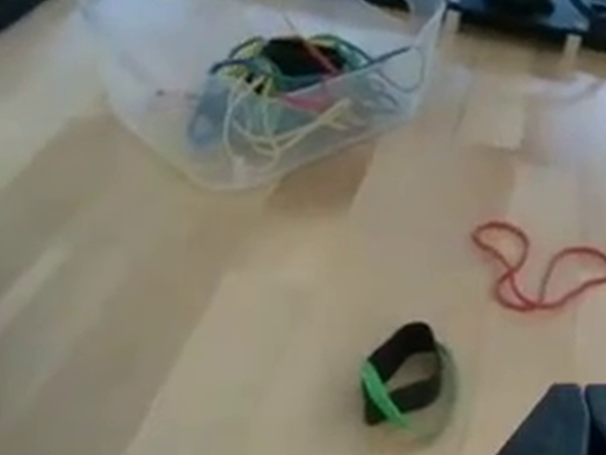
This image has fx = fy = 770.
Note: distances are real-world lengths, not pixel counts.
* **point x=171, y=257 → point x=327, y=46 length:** 20.7 cm.
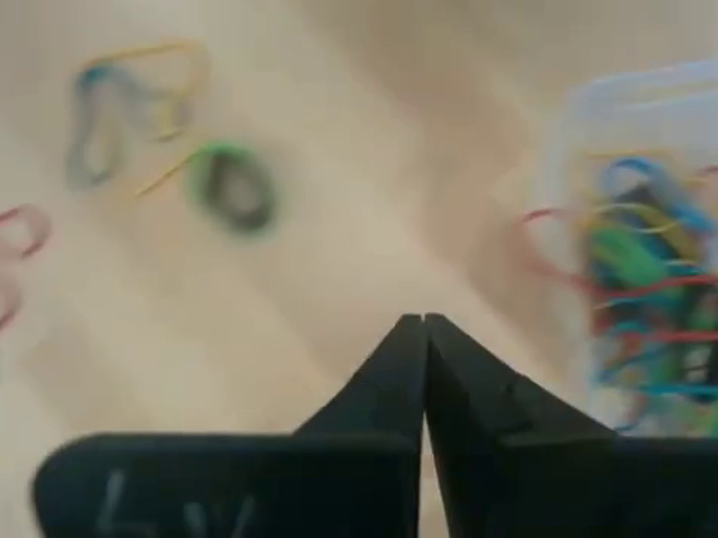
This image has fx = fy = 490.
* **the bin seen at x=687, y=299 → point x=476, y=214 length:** 12.2 cm.
